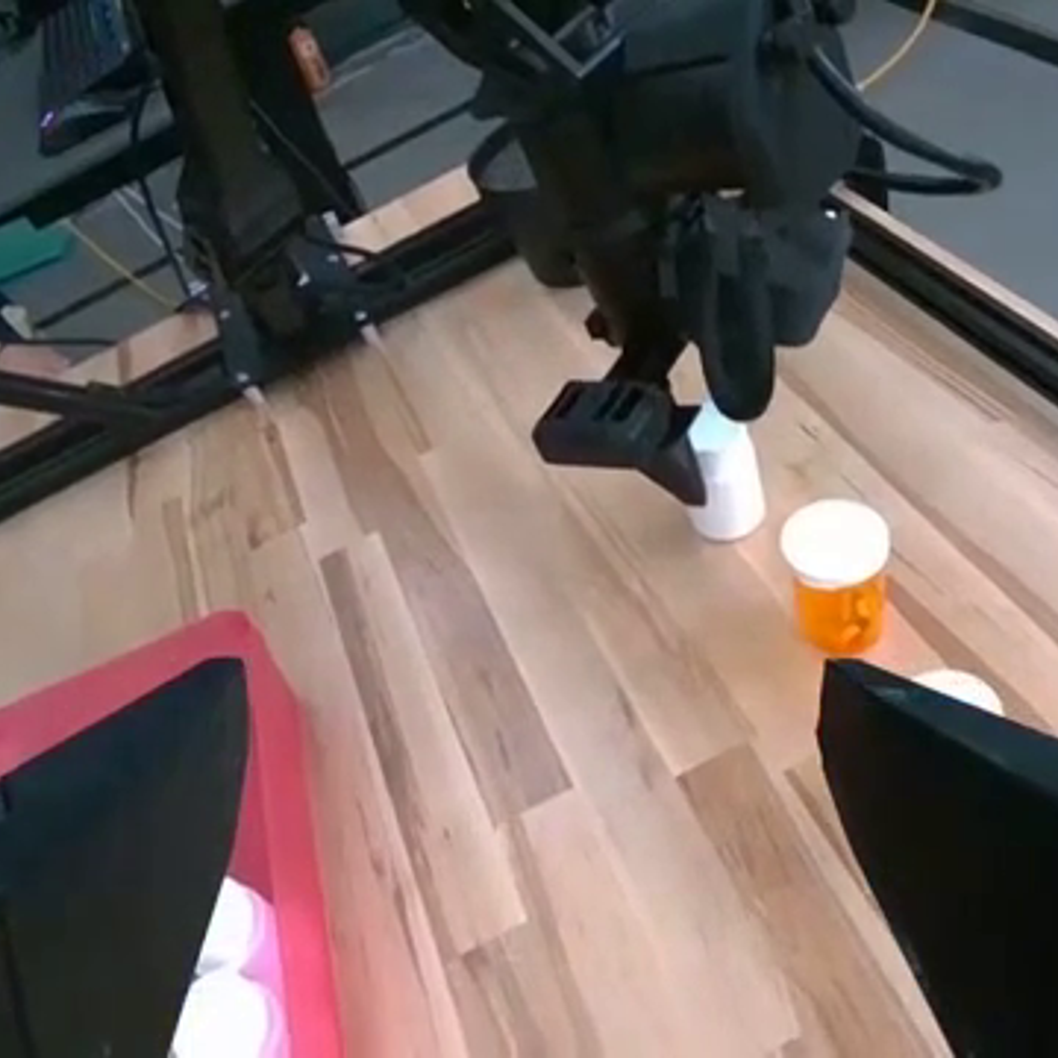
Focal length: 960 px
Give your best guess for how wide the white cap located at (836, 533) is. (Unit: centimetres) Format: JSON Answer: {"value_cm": 4.5}
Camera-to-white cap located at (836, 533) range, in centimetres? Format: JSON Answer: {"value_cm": 42.0}
